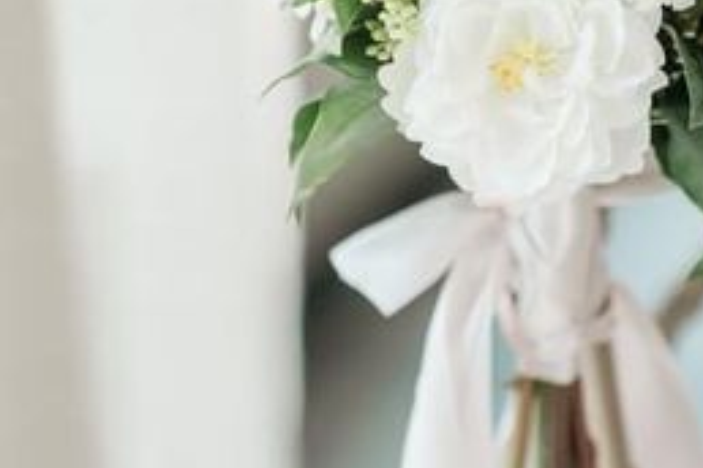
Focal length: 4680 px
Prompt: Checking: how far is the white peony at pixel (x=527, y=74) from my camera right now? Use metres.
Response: 1.32

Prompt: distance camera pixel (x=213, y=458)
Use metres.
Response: 1.86

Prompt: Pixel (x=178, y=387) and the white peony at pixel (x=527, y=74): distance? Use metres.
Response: 0.57

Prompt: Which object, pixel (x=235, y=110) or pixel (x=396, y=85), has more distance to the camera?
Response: pixel (x=235, y=110)

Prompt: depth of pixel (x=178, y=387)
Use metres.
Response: 1.85

